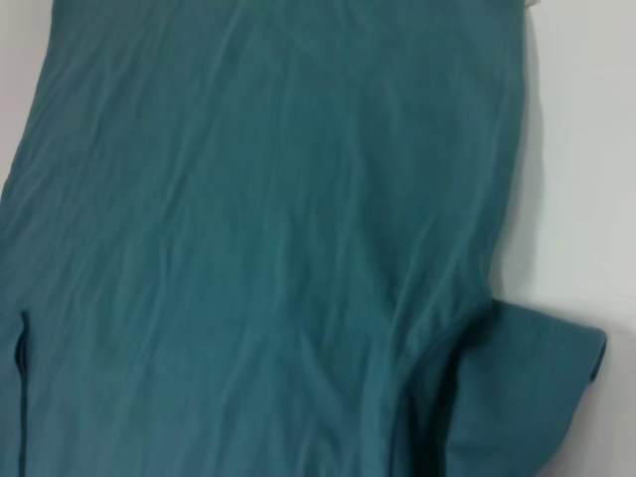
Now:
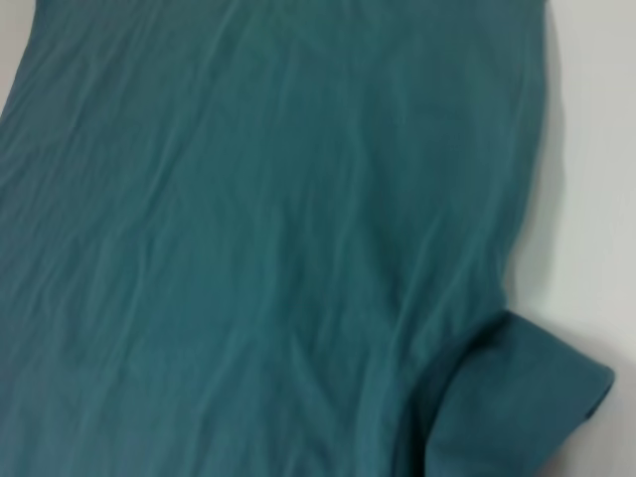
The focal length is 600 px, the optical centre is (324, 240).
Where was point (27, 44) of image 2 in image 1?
[45, 56]
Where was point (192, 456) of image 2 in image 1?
[216, 444]
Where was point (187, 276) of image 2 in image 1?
[204, 279]
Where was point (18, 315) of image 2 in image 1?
[53, 318]
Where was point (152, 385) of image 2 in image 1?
[177, 380]
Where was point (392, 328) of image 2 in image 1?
[389, 323]
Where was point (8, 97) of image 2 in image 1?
[30, 110]
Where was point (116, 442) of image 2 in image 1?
[148, 433]
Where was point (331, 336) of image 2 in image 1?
[335, 331]
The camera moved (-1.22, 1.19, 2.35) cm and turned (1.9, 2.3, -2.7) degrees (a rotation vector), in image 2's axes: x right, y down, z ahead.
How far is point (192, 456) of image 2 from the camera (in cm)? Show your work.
Same point in image 1: (216, 444)
Lens distortion: small
Corrected for the turn = (216, 444) rotated by (-1.9, -2.3, 2.7) degrees = (179, 462)
Parallax in x = 179 - 192 = -13 px
Pixels from centre = 179 - 324 = -145 px
Depth = (focal length × move right - pixels from centre × move ahead) / parallax = (600 × (-1.22) - (-145) × 2.35) / (-13) = (-732 - (-340.75)) / (-13) = -391.25 / (-13) = 30.1 cm
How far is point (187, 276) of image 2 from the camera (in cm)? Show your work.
Same point in image 1: (204, 279)
Lens distortion: small
Corrected for the turn = (204, 279) rotated by (-1.9, -2.3, 2.7) degrees = (176, 293)
Parallax in y = 293 - 276 = 17 px
Pixels from centre = 293 - 240 = 53 px
Depth = (focal length × move down - pixels from centre × move ahead) / parallax = (600 × 1.19 - 53 × 2.35) / 17 = (714 - 124.55) / 17 = 589.45 / 17 = 34.7 cm
